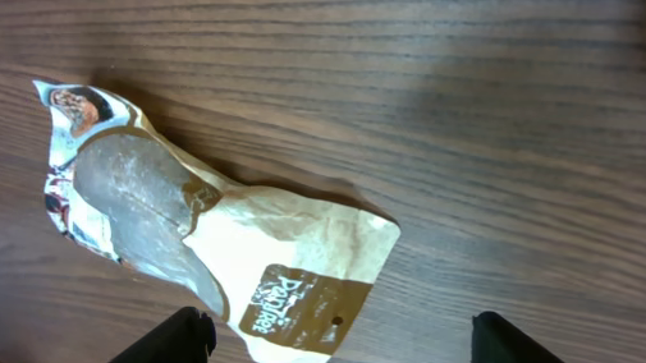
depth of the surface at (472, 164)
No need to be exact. Depth: 0.20 m.
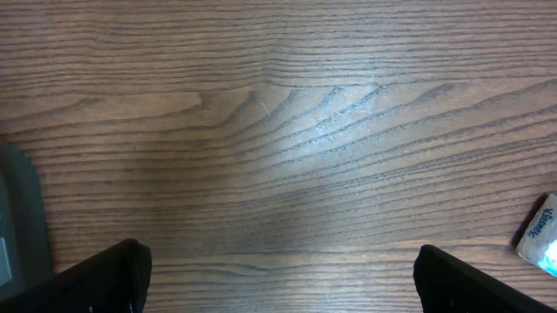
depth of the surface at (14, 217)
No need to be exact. Depth: 0.17 m.
